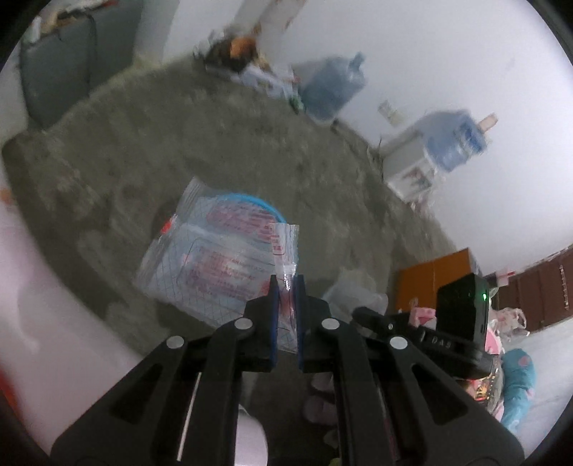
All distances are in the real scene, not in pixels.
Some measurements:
point-to-point distance the point at (x=462, y=198)–the point at (x=317, y=104) = 131.5 cm.
the point at (x=284, y=49) depth value = 99.5 cm.
the point at (x=119, y=238) / the point at (x=284, y=49) distance = 128.9 cm.
